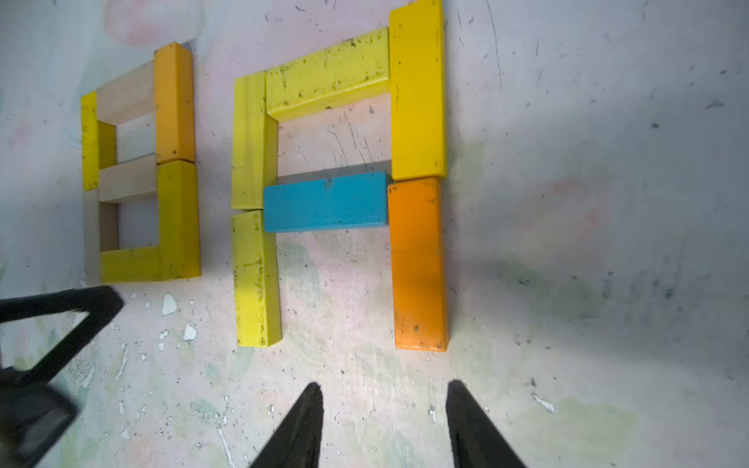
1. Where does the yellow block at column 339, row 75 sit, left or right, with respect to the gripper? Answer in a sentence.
To bring the tool in line with the yellow block at column 339, row 75, nudge it left.
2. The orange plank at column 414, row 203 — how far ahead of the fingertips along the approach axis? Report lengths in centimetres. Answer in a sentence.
In the gripper's forward direction, the gap from the tips to the orange plank at column 414, row 203 measures 8 cm.
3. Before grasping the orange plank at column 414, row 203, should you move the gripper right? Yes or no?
Yes.
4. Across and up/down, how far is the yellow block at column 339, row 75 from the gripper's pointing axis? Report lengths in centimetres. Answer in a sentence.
The in-plane displacement from the gripper axis to the yellow block at column 339, row 75 amounts to 3 cm left and 10 cm up.
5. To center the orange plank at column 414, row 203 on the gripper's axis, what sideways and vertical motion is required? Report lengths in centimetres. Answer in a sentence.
The in-plane displacement from the gripper axis to the orange plank at column 414, row 203 amounts to 2 cm right and 4 cm up.
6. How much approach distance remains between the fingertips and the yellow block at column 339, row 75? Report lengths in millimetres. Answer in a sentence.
Along the tool axis, the yellow block at column 339, row 75 sits beyond the tool tip by 132 mm.
